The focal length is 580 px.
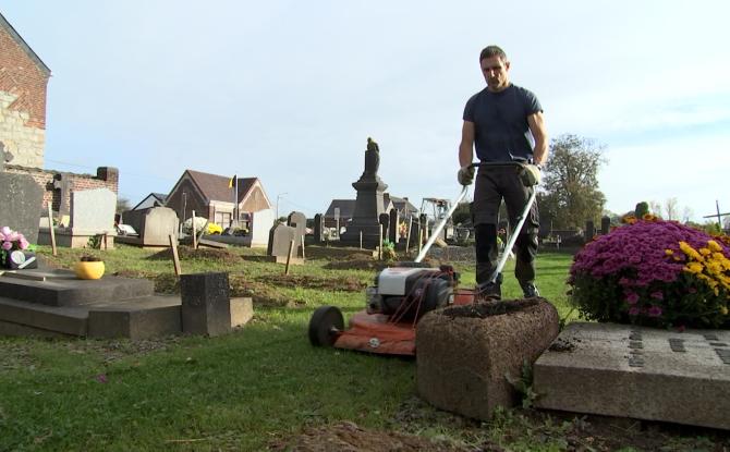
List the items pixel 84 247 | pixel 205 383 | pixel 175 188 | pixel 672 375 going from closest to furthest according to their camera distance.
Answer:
pixel 672 375
pixel 205 383
pixel 84 247
pixel 175 188

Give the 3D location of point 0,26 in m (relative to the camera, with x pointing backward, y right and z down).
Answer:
(-25.12, -15.83, -8.66)

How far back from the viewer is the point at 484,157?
15.7ft

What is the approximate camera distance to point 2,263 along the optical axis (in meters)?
7.45

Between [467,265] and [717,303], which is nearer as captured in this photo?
[717,303]

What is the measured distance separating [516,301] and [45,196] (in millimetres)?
21387

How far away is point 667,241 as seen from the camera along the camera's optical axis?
404 cm

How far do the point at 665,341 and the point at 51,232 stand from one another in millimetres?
13106

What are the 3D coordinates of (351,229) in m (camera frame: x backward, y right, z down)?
(-23.50, -0.55, 0.13)

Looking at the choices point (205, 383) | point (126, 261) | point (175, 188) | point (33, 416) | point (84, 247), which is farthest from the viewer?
point (175, 188)

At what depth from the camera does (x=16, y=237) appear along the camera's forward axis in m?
7.67

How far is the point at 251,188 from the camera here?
63.9 m

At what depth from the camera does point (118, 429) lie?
2596 mm

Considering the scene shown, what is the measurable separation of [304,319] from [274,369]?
7.09ft

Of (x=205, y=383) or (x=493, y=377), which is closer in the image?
(x=493, y=377)

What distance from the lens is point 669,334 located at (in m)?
3.47

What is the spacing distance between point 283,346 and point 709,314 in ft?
9.72

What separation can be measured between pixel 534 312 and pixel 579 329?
0.67 meters

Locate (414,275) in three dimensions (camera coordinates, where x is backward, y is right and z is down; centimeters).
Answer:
(-407, 35, 35)

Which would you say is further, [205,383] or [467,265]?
[467,265]

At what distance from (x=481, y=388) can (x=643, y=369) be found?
2.26ft

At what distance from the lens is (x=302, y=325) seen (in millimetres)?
5578

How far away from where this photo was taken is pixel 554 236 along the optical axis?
42.0m
